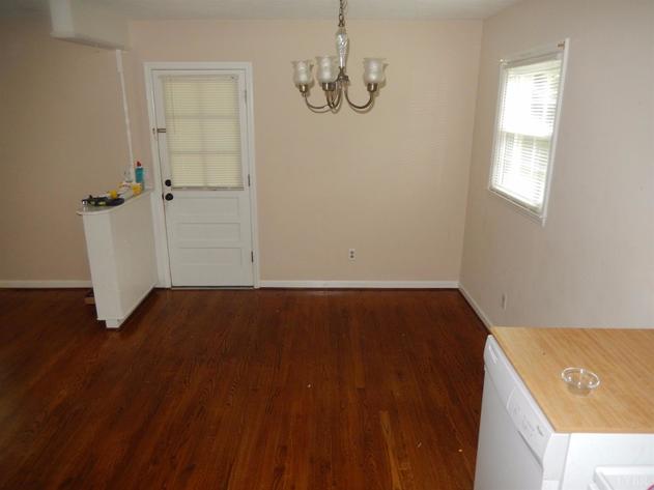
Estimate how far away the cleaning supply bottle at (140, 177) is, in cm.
428.2
